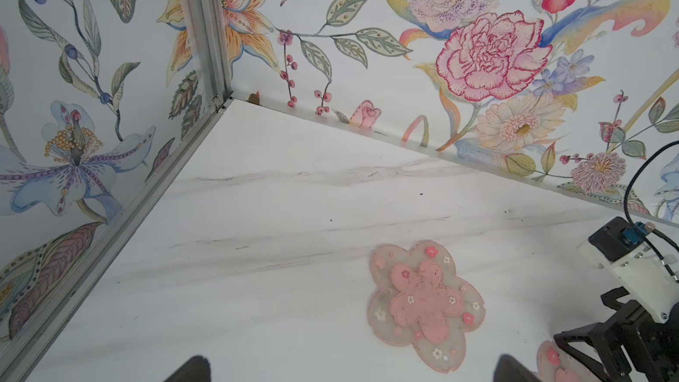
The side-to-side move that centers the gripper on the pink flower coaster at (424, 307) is 3.6 inches right.
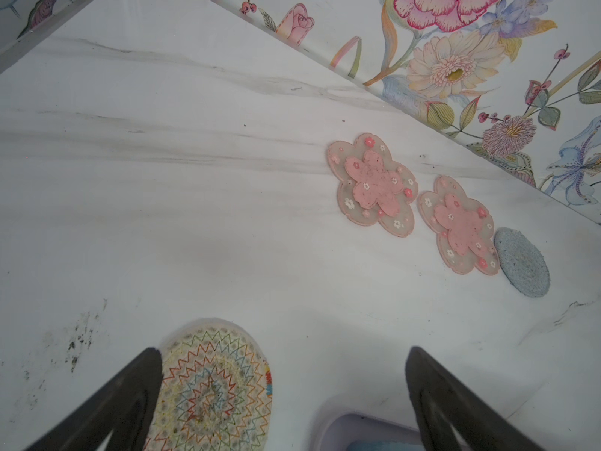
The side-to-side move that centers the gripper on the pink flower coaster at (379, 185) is 5.4 inches right.
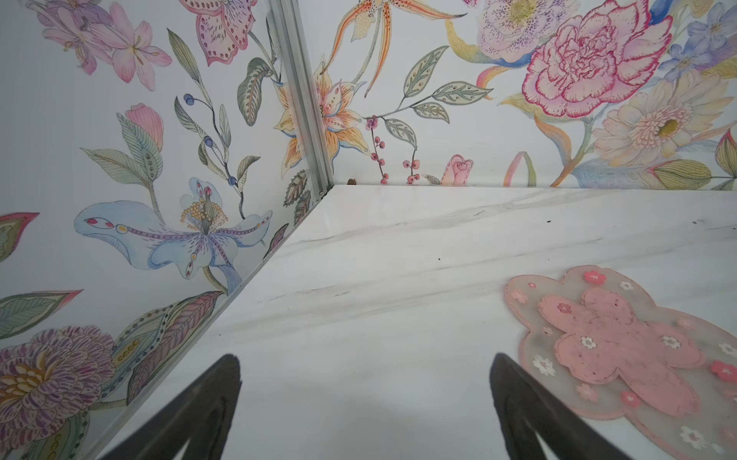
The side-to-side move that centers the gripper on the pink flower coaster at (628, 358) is 7.7 inches right.
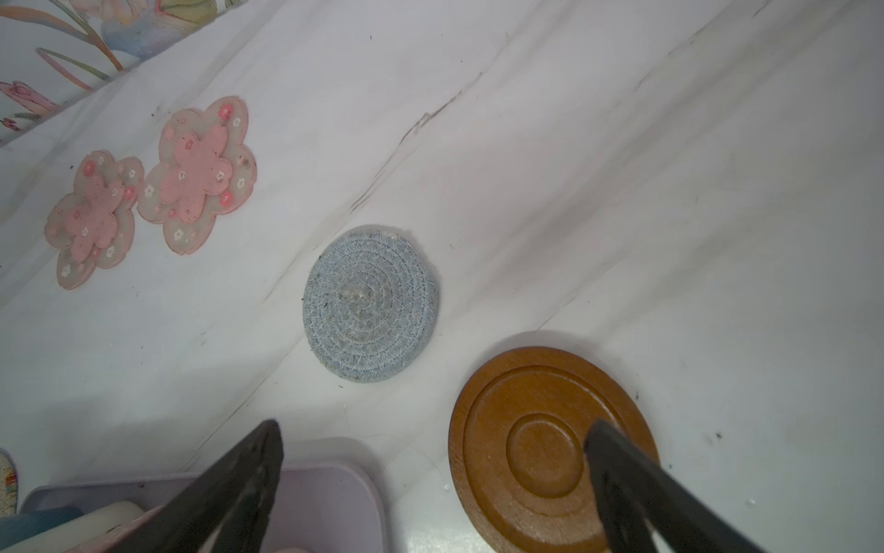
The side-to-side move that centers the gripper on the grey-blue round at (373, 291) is 1.6 inches left.
